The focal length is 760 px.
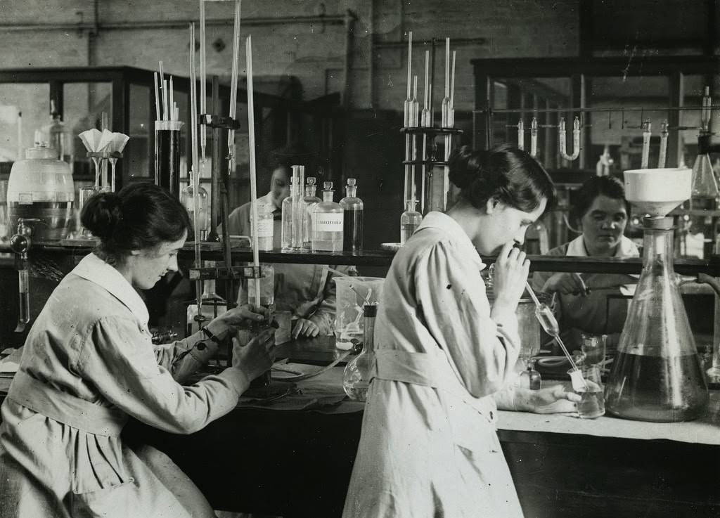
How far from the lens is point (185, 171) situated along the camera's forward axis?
19.5ft

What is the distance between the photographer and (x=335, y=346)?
2900 millimetres

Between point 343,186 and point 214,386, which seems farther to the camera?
point 343,186

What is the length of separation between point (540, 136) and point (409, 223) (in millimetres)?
3580

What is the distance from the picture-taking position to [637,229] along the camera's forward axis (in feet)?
17.9

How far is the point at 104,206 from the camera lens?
1.90 m

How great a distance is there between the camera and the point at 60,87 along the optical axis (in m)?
5.14

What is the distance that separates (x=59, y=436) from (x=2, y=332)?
245 centimetres

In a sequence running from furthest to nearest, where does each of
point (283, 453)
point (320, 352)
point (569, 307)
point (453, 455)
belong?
point (569, 307) > point (320, 352) > point (283, 453) > point (453, 455)

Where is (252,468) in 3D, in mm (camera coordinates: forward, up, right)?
(2217, -608, -313)

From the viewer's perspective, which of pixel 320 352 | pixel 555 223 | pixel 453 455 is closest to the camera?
pixel 453 455

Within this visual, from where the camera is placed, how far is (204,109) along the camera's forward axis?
8.16 ft

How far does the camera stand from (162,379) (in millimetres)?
1832

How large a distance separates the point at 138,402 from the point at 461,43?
5.01 meters

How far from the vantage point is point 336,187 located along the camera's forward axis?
20.4 feet

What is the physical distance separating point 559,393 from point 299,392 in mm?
740

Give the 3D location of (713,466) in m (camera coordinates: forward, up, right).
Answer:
(1.83, -0.50, 0.84)

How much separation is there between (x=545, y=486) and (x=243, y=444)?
33.5 inches

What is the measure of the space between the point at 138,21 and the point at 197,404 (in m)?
5.72

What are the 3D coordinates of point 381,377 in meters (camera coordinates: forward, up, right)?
(1.76, -0.27, 0.05)

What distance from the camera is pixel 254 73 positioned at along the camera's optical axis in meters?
6.55

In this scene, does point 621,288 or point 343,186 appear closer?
point 621,288

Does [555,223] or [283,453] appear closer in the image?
[283,453]
